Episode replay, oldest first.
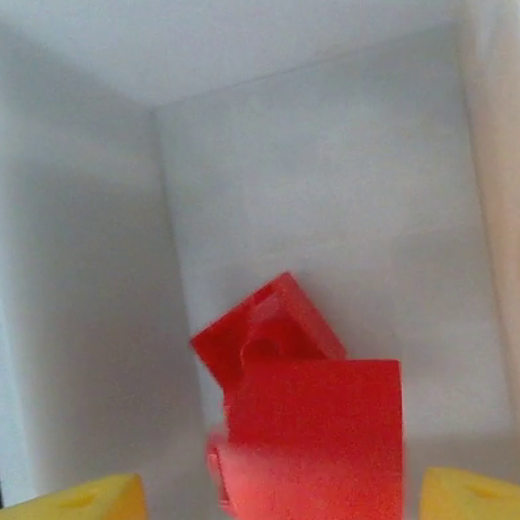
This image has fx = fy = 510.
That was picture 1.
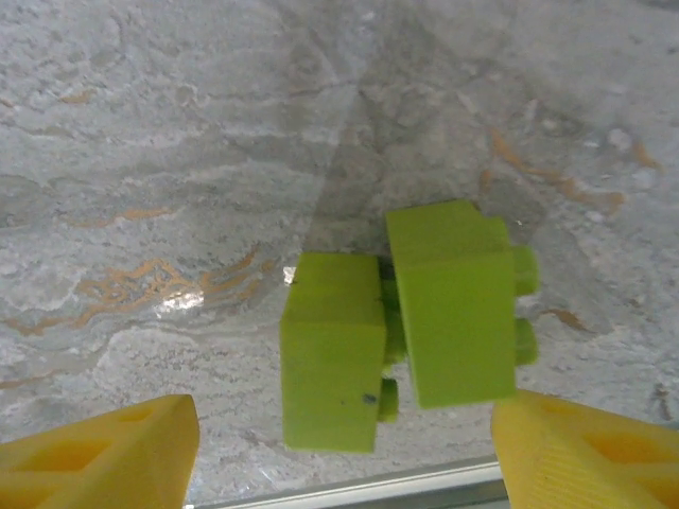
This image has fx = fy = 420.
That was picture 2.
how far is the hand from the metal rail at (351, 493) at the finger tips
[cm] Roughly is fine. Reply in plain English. 6 centimetres, roughly.
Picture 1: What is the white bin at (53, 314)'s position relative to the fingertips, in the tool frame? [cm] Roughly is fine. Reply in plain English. 5 centimetres left, 2 centimetres up and 3 centimetres forward in the hand's frame.
